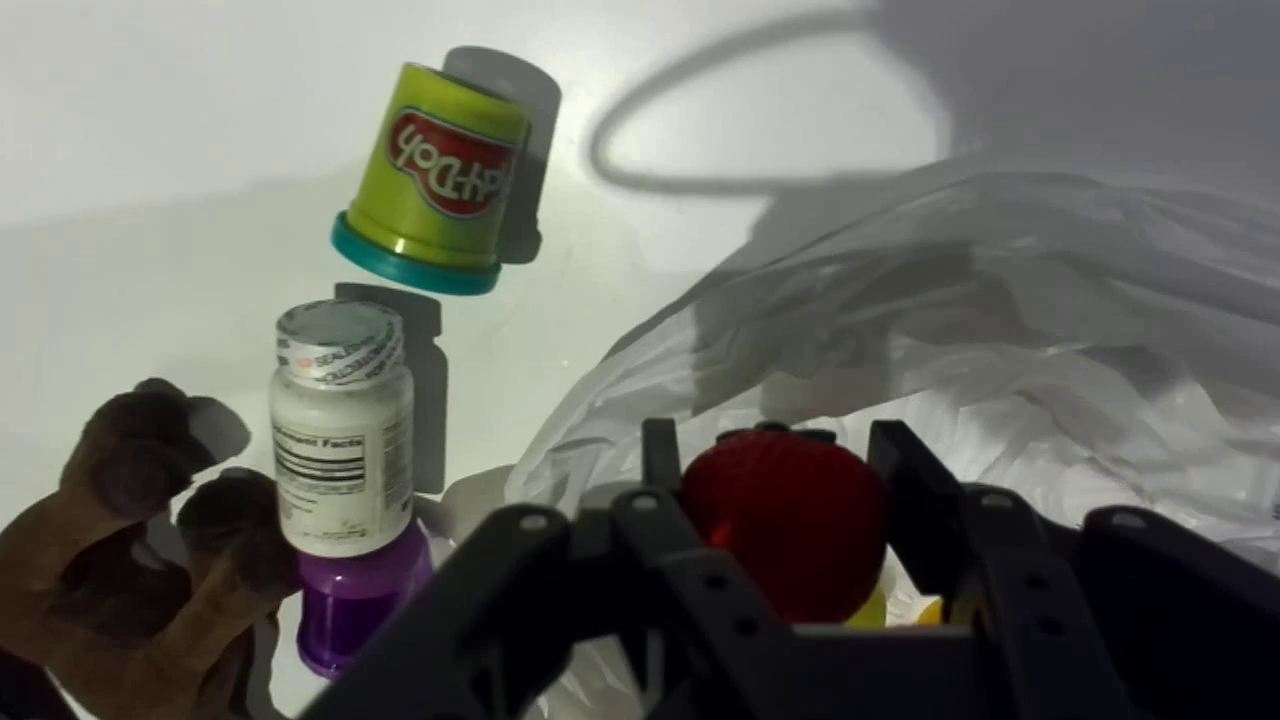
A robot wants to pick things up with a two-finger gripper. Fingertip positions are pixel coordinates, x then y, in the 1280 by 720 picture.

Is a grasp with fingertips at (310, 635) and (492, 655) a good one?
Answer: No

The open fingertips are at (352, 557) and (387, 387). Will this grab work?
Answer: No

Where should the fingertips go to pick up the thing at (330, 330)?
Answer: [[267, 468], [473, 488]]

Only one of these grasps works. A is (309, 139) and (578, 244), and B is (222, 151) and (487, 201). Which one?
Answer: A

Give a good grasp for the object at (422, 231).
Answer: [[359, 132], [551, 208]]

